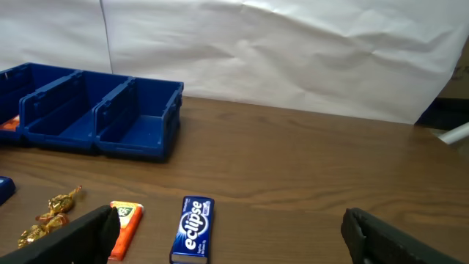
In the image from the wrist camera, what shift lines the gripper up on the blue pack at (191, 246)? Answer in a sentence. Move 4 cm left and 14 cm down to align with the blue pack at (191, 246).
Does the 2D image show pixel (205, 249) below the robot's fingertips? Yes.
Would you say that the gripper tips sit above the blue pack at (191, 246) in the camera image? Yes.
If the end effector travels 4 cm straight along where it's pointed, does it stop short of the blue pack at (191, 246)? Yes.
